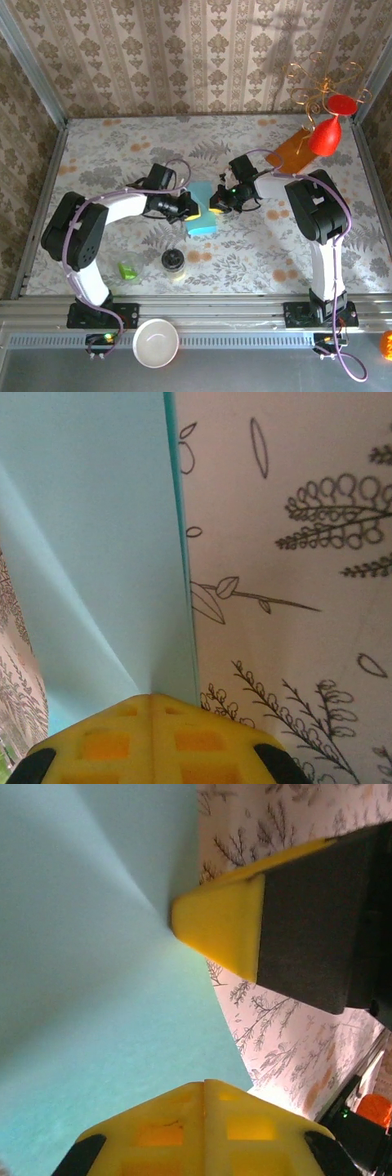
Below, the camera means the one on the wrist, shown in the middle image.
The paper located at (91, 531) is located 5.4 centimeters from the end effector's fingertips.
